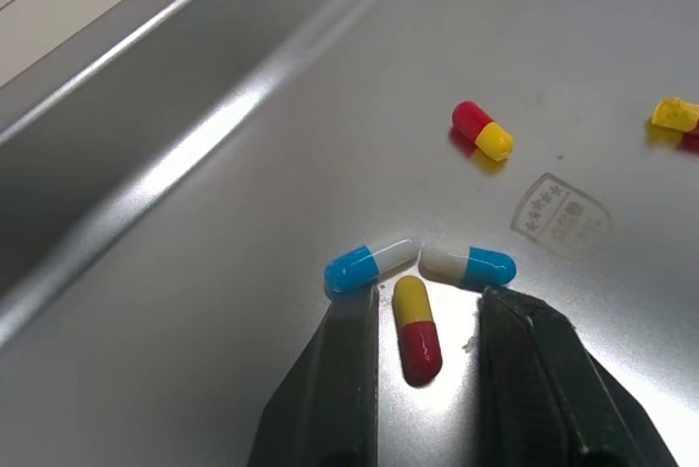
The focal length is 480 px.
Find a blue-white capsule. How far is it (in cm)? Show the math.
Location: (471, 267)
Endpoints: (420, 261), (516, 270)
Size in pixels = sqrt((516 - 420)^2 + (270 - 261)^2) = 96 px
Actual size ≈ 2.1 cm
Distance = focal length * actual size / size in pixels = 480 * 2.1 / 96 = 10.5 cm
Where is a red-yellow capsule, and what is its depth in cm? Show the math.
Location: (420, 350)
Endpoints: (409, 275), (425, 383)
Size in pixels = sqrt((425 - 409)^2 + (383 - 275)^2) = 109 px
Actual size ≈ 2.3 cm
Distance = focal length * actual size / size in pixels = 480 * 2.3 / 109 = 10.1 cm
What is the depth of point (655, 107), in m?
0.13
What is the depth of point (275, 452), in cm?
6.2
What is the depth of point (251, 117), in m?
0.12
